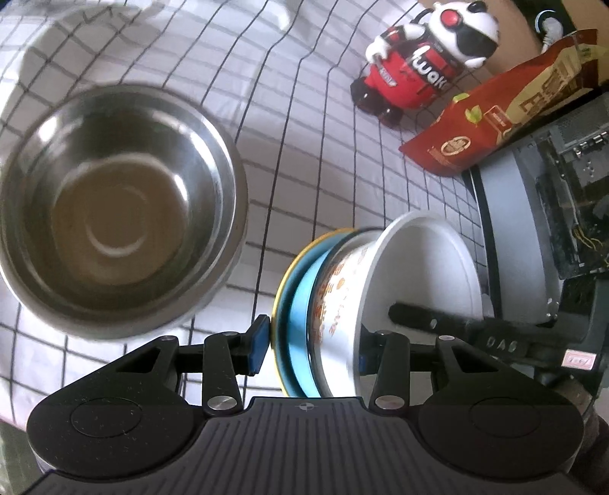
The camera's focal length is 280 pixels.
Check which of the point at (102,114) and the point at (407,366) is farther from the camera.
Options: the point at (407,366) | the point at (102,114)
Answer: the point at (102,114)
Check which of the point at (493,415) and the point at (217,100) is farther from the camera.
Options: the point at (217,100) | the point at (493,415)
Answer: the point at (217,100)
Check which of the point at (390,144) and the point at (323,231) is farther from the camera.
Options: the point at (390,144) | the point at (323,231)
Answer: the point at (390,144)
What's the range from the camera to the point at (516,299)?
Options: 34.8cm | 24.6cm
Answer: 34.8cm
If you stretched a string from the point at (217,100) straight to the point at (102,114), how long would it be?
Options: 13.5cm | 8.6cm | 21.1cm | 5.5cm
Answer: 13.5cm
